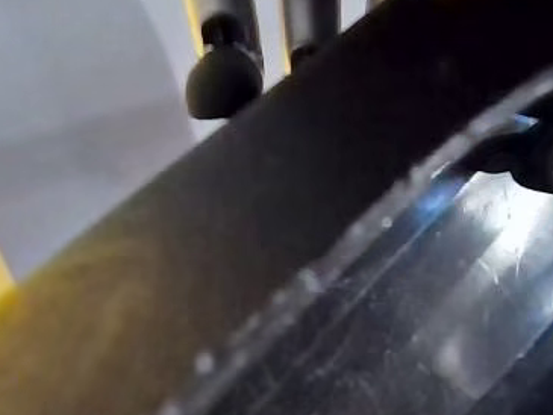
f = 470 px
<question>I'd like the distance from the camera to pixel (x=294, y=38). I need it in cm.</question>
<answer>Pixel (x=294, y=38) is at a depth of 14.5 cm.</answer>
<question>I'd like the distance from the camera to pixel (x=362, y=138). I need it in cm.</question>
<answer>Pixel (x=362, y=138) is at a depth of 6.4 cm.</answer>
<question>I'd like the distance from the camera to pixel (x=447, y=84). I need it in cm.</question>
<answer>Pixel (x=447, y=84) is at a depth of 6.2 cm.</answer>
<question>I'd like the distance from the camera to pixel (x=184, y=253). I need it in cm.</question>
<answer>Pixel (x=184, y=253) is at a depth of 6.3 cm.</answer>
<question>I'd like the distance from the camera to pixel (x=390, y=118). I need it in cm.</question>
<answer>Pixel (x=390, y=118) is at a depth of 6.3 cm.</answer>
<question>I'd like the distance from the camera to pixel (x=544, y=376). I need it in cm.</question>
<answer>Pixel (x=544, y=376) is at a depth of 15.2 cm.</answer>
